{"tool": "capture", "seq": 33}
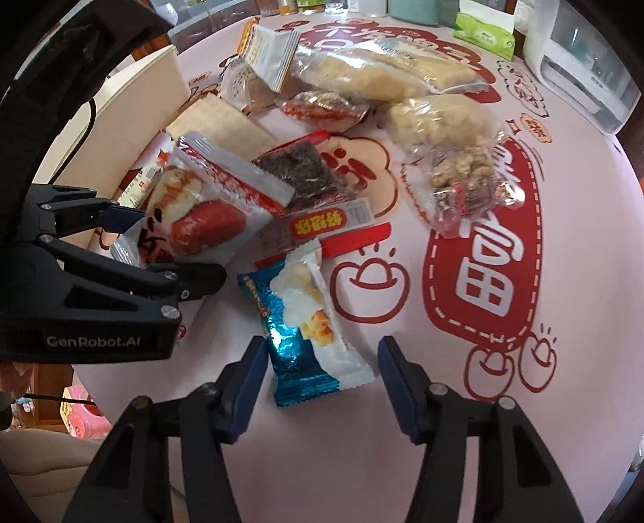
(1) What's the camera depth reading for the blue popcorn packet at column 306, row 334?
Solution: 4.3 inches
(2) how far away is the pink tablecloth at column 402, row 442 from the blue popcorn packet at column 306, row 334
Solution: 3.3 inches
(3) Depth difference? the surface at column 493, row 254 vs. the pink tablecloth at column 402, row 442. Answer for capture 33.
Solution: 1.0 inches
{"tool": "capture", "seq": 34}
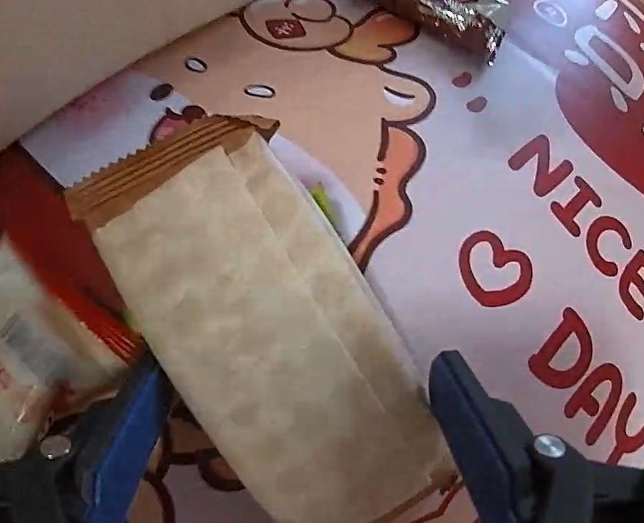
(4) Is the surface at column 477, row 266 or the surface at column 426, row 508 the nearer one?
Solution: The surface at column 426, row 508
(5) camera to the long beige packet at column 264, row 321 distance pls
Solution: 4.2 inches
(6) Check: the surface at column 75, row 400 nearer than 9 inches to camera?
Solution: Yep
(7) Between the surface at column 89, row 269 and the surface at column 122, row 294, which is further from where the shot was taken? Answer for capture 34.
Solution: The surface at column 89, row 269
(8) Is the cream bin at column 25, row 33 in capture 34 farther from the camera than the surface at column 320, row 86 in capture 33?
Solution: Nope
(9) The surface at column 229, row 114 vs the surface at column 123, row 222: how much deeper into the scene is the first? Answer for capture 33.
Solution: 1.7 inches
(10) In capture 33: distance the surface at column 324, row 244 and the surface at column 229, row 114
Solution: 5.4 inches
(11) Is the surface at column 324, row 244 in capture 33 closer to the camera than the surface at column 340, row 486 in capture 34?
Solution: Nope
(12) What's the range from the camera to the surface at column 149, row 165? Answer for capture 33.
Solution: 6.7 inches
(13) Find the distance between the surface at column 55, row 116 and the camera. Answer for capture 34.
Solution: 5.9 inches
